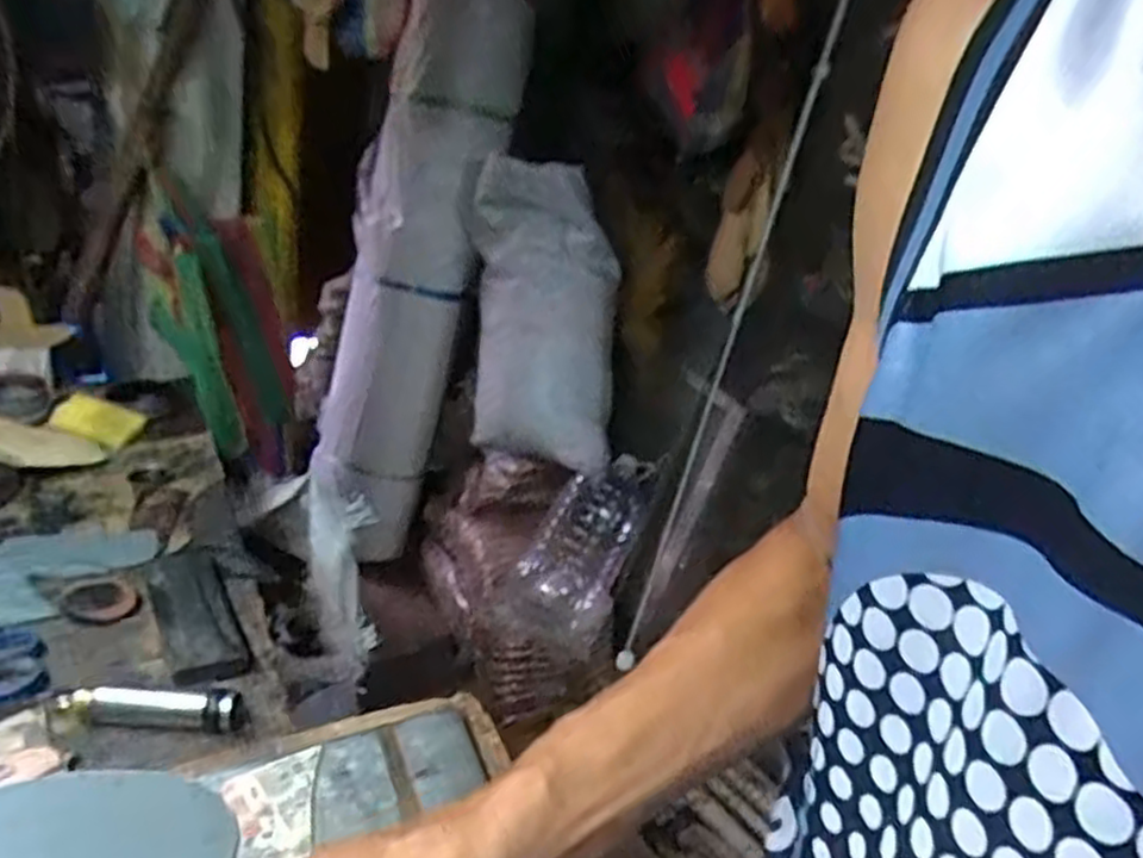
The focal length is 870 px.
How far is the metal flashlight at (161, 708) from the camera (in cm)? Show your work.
Opposite edges: (52, 709), (247, 711)
True size ≈ 12.7 cm
Size in the image = √((247 - 52)² + (711 - 709)²) = 195 px
Distance = focal length × true size / size in the image = 870 × 12.7 / 195 = 56.7 cm
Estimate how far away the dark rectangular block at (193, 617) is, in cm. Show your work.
Opposite edges: (177, 552), (220, 680)
True size ≈ 10.6 cm
Size in the image = √((220 - 177)² + (680 - 552)²) = 135 px
Distance = focal length × true size / size in the image = 870 × 10.6 / 135 = 68.3 cm
